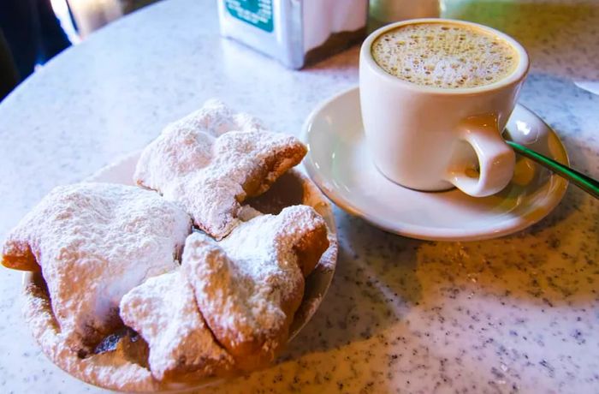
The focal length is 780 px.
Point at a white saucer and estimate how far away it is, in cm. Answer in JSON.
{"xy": [426, 208], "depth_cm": 43.1}
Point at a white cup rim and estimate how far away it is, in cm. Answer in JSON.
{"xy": [439, 90], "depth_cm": 39.5}
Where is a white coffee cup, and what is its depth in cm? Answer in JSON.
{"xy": [440, 124], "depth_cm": 40.5}
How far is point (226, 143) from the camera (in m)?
0.408
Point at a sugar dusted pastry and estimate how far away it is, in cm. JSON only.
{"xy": [216, 164], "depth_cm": 40.1}
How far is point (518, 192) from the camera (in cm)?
43.5
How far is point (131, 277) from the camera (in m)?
0.352
